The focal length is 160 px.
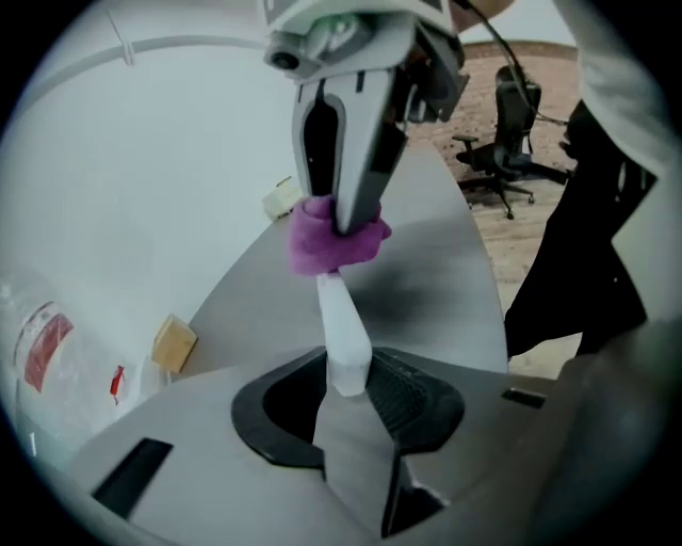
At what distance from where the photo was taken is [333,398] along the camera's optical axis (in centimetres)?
11.2

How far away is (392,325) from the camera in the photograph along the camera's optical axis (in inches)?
5.27

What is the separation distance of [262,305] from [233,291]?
0.664 ft

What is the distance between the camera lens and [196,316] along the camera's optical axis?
0.445m

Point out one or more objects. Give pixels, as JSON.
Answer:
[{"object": "white remote control", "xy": [343, 325]}]

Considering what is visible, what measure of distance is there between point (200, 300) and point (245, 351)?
50.6cm

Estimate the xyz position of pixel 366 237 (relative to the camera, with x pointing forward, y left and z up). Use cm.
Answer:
(12.2, -1.7, 2.6)

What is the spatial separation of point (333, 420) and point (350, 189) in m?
0.163

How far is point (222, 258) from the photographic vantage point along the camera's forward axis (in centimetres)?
58.0

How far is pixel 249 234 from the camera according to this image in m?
0.684

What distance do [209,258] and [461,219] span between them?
30.70 inches

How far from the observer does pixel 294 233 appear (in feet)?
0.354

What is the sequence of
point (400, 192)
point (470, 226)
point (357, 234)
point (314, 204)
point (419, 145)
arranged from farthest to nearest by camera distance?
point (419, 145) > point (400, 192) > point (470, 226) > point (357, 234) > point (314, 204)

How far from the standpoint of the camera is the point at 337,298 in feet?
0.369

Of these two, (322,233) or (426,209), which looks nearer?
(322,233)

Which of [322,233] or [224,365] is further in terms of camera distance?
[224,365]

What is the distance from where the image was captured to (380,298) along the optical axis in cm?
16.0

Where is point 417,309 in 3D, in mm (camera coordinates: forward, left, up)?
(132, -65, -34)
